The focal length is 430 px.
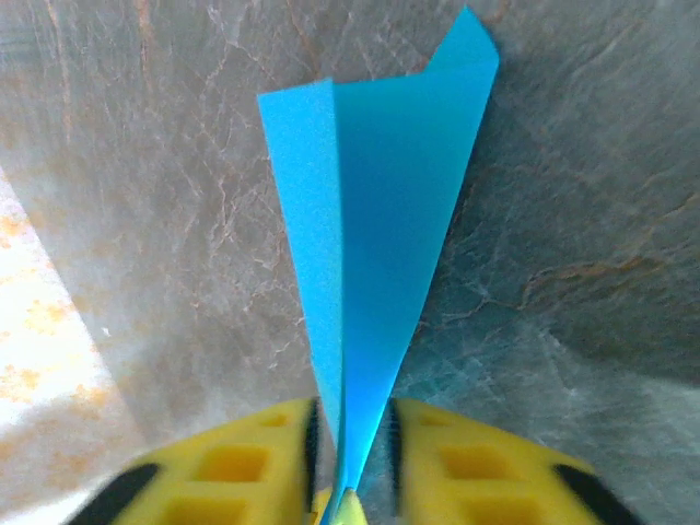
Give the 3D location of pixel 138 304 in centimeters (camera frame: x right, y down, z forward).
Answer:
(-17.6, 3.7, 34.6)

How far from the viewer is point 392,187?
0.092 m

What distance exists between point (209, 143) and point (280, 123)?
53 millimetres

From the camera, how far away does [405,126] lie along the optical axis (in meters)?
0.086

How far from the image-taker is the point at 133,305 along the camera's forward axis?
13.95 inches

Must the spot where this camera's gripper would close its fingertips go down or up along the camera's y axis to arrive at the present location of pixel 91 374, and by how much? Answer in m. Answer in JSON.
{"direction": "down", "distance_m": 0.140}

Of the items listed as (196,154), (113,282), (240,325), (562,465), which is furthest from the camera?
(113,282)

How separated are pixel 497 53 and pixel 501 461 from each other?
0.244 ft

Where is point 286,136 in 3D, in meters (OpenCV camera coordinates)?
(-0.021, -0.038, 0.131)

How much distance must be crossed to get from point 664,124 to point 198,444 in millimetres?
94

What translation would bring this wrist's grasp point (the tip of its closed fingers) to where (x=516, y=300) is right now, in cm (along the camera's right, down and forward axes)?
(3.8, -2.5, 0.8)

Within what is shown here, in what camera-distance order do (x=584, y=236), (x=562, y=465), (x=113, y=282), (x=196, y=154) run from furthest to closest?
1. (x=113, y=282)
2. (x=196, y=154)
3. (x=584, y=236)
4. (x=562, y=465)

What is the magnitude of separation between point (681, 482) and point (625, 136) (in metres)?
0.075

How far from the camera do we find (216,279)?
0.218 m

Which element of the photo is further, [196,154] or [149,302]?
[149,302]

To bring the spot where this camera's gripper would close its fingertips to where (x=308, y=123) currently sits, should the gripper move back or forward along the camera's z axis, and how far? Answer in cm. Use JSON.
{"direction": "forward", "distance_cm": 2.3}

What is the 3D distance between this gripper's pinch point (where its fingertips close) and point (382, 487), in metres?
0.108

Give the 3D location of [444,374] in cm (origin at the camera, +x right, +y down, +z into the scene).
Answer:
(2.7, 3.5, 12.8)

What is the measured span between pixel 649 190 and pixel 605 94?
0.061 ft

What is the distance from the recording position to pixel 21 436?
0.579m

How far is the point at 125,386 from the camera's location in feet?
1.790

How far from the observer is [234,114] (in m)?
0.152

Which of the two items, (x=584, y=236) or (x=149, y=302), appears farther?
(x=149, y=302)

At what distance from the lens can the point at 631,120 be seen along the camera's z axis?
72mm

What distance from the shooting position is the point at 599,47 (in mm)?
72

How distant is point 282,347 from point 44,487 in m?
0.619

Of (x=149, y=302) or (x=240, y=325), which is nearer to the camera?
(x=240, y=325)
